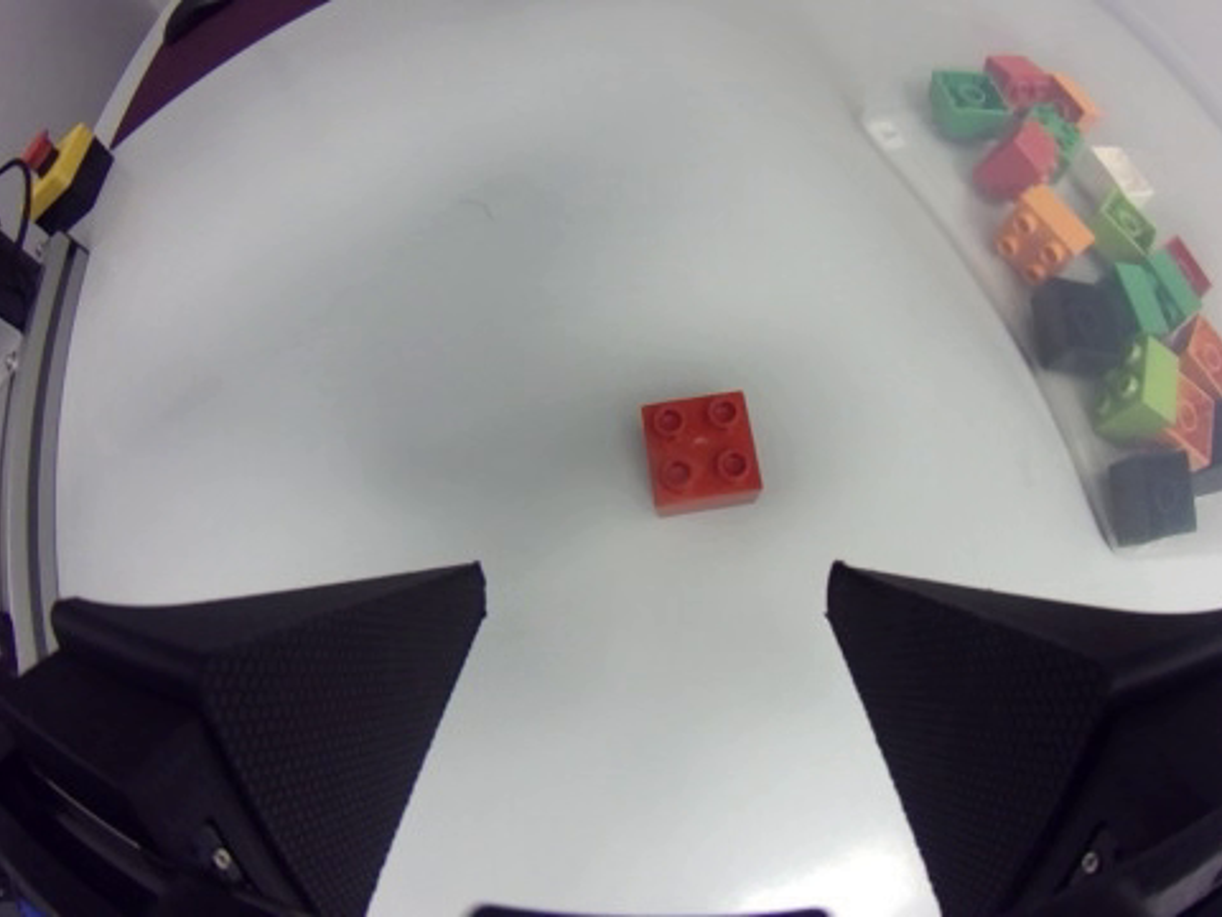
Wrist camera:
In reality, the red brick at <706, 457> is 1.3 inches wide.
